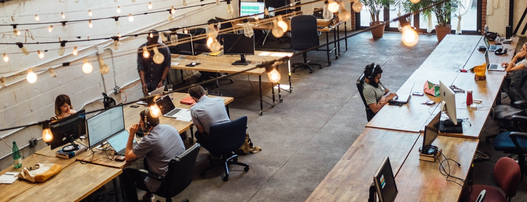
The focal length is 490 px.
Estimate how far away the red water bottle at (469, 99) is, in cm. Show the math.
Opposite edges: (469, 90), (469, 106)
Actual span ≈ 19.4 cm
Span in pixels = 106 - 90 = 16 px
Distance = focal length · actual span / span in pixels = 490 · 19.4 / 16 = 594.1 cm
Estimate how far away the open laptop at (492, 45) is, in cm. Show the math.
Opposite edges: (483, 40), (502, 47)
Actual span ≈ 33.2 cm
Span in pixels = √((502 - 483)² + (47 - 40)²) = 20 px
Distance = focal length · actual span / span in pixels = 490 · 33.2 / 20 = 813.4 cm
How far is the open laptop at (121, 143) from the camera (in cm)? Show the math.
Opposite edges: (111, 147), (128, 132)
Actual span ≈ 24.3 cm
Span in pixels = √((128 - 111)² + (147 - 132)²) = 23 px
Distance = focal length · actual span / span in pixels = 490 · 24.3 / 23 = 517.7 cm
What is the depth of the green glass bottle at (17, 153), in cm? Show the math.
Opposite edges: (14, 141), (18, 168)
Actual span ≈ 26.8 cm
Span in pixels = √((18 - 14)² + (168 - 141)²) = 27 px
Distance = focal length · actual span / span in pixels = 490 · 26.8 / 27 = 486.4 cm
